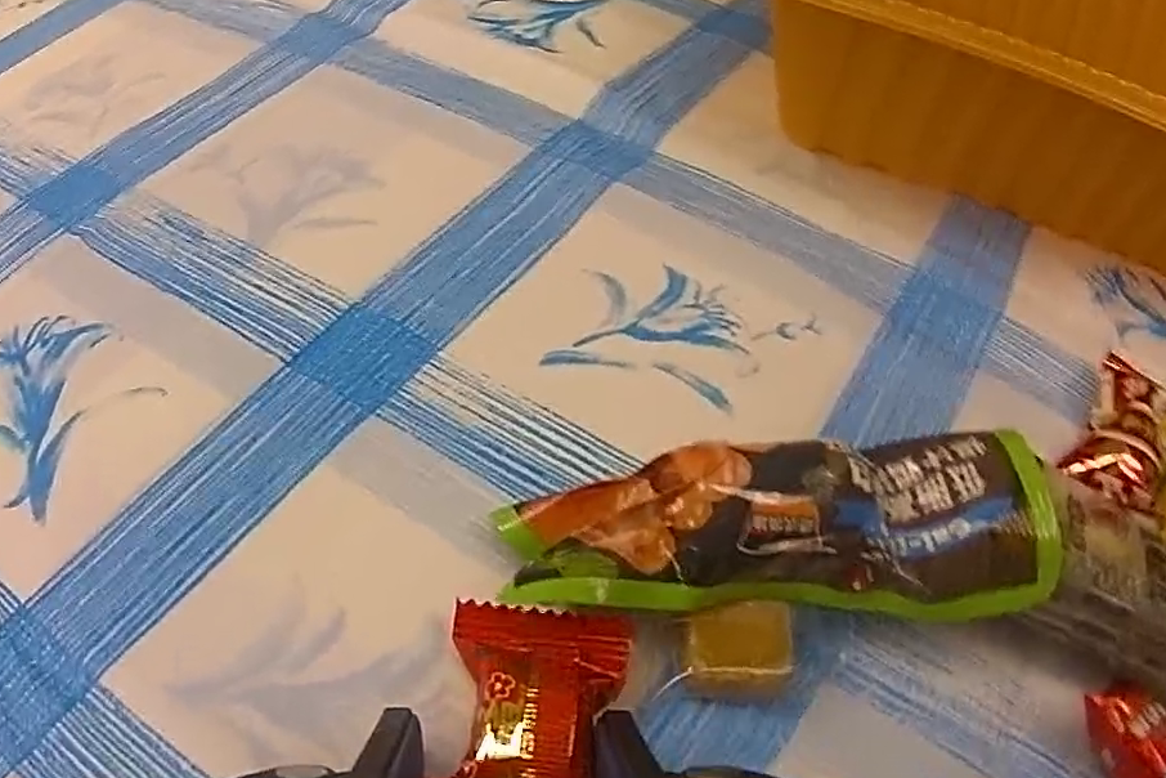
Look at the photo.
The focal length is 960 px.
(1) Does the brown cube candy near (738, 656) fit in 0.051 meters of space side to side? Answer yes or no.
Solution: yes
(2) What depth does the camera see the brown cube candy near (738, 656) at? Round it. Reply in plain English.
Solution: The distance from the camera to the brown cube candy near (738, 656) is 0.18 meters.
(3) Compare the depth of the tray and the green-edged dark packet. Which is farther? Reply in plain English.
Solution: In this photo, of the tray and the green-edged dark packet, the more distant one is the tray.
(4) I'm wondering how far the tray near (1053, 108) is from the red foil candy near (532, 733). Round it. Reply in plain English.
Solution: The 3D distance between the red foil candy near (532, 733) and the tray comes to 0.23 meters.
